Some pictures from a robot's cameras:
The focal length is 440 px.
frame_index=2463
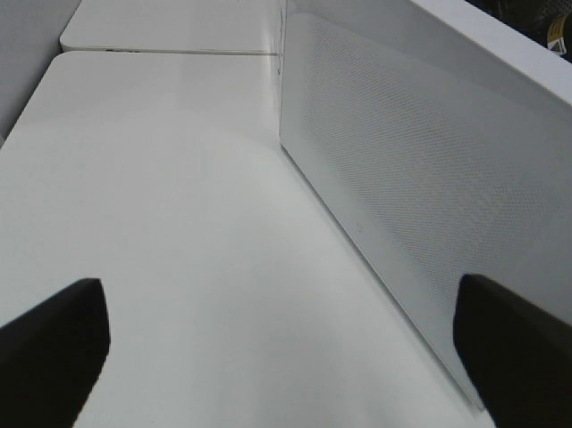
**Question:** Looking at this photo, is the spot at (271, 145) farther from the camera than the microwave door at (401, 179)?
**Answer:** Yes

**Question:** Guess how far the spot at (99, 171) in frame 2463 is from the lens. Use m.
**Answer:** 0.509 m from the camera.

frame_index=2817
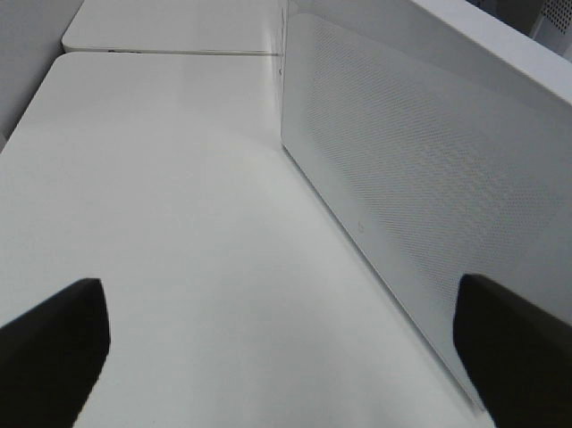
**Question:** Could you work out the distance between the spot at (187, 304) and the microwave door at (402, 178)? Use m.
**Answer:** I'd say 0.217 m.

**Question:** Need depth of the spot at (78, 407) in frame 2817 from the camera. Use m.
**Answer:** About 0.105 m.

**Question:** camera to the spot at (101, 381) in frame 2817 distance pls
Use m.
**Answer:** I'd say 0.350 m.

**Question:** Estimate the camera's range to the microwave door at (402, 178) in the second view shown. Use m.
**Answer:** The microwave door at (402, 178) in the second view shown sits about 0.333 m away.

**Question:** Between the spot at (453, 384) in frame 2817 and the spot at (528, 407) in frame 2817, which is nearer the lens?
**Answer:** Should be the spot at (528, 407) in frame 2817.

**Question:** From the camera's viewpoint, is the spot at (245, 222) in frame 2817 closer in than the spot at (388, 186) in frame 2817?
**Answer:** No

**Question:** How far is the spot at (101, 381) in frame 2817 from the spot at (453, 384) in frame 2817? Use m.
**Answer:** ~0.277 m

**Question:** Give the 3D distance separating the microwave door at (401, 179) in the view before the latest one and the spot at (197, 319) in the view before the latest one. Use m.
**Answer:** Somewhere around 0.210 m.

